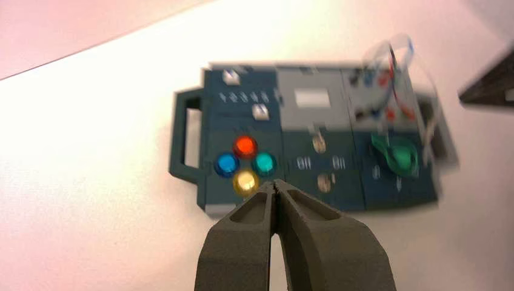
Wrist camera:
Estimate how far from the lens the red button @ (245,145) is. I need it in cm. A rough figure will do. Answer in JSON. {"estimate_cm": 33}
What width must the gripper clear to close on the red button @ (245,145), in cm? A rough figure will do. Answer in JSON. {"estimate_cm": 3}
